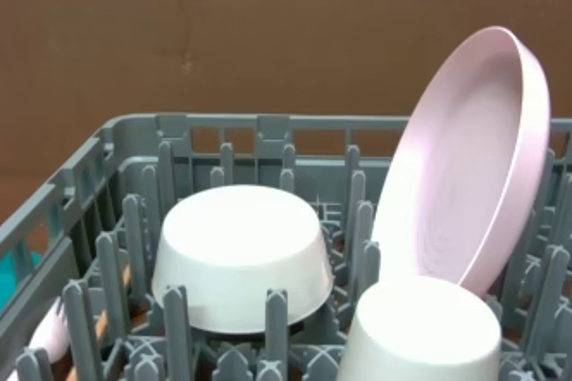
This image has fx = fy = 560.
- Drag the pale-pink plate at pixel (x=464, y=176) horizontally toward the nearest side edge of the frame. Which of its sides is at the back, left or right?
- Left.
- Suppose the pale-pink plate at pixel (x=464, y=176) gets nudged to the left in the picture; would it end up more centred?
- Yes.
